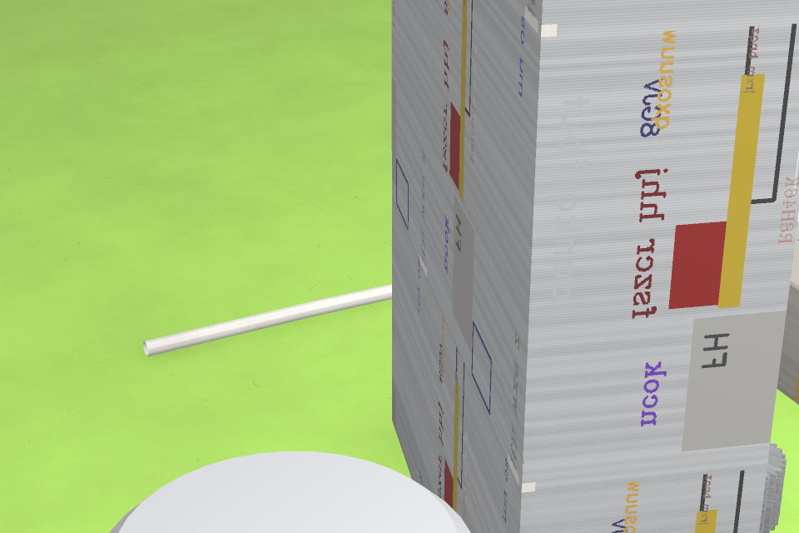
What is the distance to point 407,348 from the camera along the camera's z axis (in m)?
0.504

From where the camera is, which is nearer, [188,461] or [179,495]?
[179,495]

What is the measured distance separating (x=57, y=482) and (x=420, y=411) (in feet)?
0.404

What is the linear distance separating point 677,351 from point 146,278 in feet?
1.105

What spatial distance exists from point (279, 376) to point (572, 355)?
0.797 ft

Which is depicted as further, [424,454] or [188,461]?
[188,461]

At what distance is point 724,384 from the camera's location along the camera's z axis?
35.9 cm

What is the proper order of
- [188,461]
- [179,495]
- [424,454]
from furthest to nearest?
[188,461]
[424,454]
[179,495]

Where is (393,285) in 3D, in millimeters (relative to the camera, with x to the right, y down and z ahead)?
(-2, 6, 522)

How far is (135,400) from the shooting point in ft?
1.841

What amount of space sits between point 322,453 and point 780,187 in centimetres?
11.3

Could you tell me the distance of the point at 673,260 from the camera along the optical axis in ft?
1.123

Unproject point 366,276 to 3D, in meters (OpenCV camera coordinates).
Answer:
(-0.013, 0.004, 0.649)

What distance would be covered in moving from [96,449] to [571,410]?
0.228 m

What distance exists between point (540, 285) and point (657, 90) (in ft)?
0.158

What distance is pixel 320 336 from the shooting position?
1.979 feet

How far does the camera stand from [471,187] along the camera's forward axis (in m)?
0.389

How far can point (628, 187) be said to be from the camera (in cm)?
33.2

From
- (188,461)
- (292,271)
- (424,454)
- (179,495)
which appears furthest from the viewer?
(292,271)

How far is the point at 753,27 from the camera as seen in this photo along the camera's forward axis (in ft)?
1.054

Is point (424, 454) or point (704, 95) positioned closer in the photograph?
point (704, 95)

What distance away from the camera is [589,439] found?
1.178 ft

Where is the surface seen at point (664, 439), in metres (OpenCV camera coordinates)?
(0.061, 0.040, 0.363)
